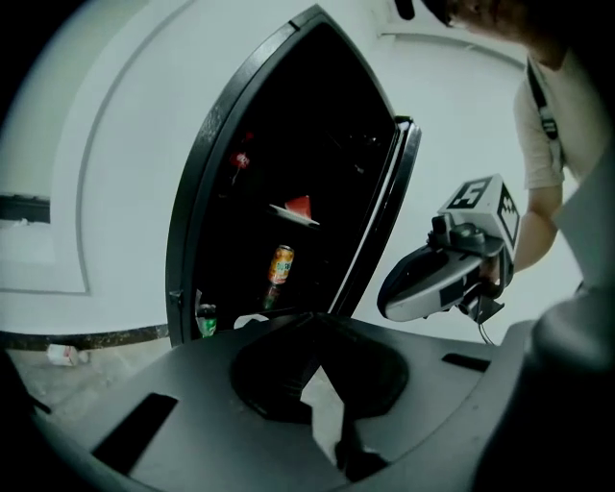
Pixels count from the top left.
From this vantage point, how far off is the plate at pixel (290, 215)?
About 34.3 cm
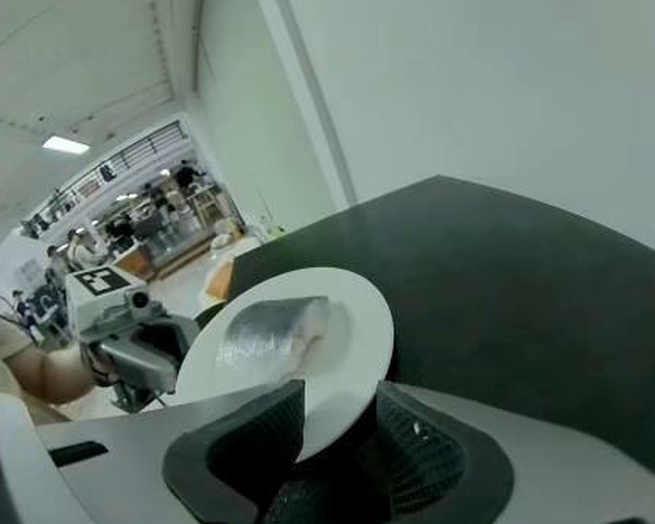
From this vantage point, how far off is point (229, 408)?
About 7.6 cm
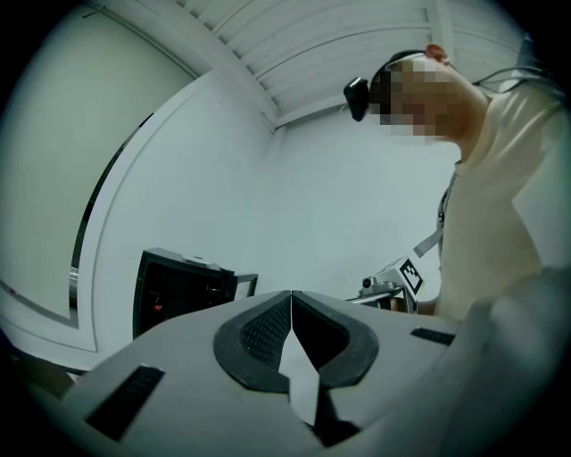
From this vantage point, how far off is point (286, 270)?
About 86.1 cm
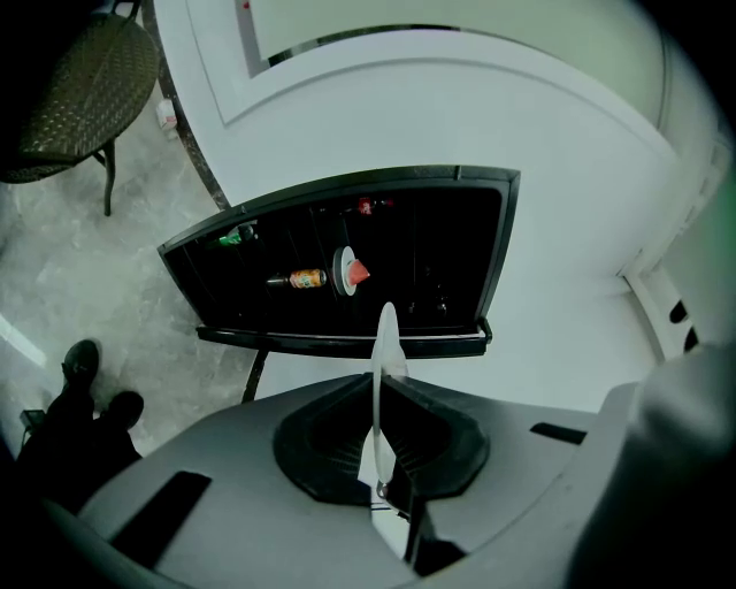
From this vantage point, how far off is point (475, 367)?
About 67.6 cm
